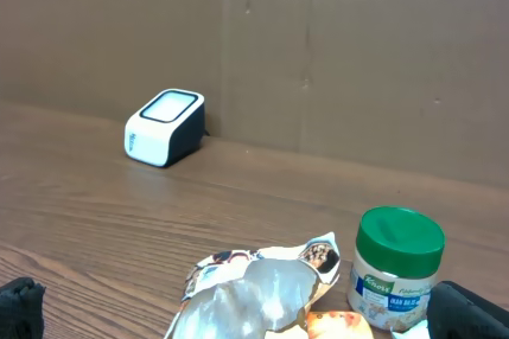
toward the scanner, the camera-relative depth direction for the jar: farther
toward the silver pouch, the camera-relative depth direction for the scanner: closer
from the camera's view, the jar is, relative to the silver pouch, on the right.
Which way the jar moves to reach the scanner, left or right in the image: left.
Toward the scanner, the silver pouch must move in the image in this vertical direction: up.
Vertical direction in the photo, the jar to the scanner: up.
